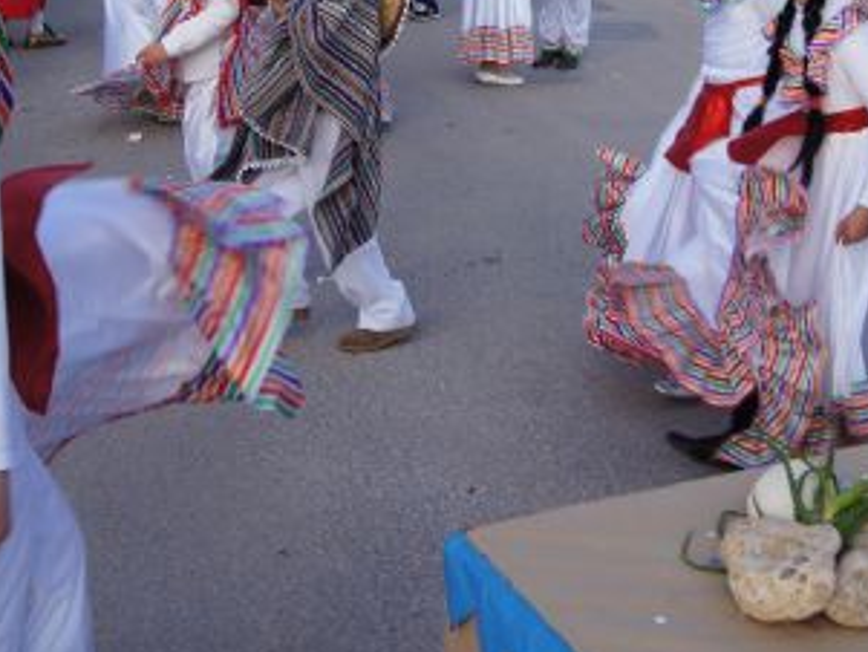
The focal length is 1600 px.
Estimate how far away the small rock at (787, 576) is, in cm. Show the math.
Endpoints: (719, 551), (840, 551)
True size ≈ 17.2 cm
Size in pixels = 840 - 719 = 121 px
Distance from the camera = focal length * true size / size in pixels = 1600 * 17.2 / 121 = 227.4 cm
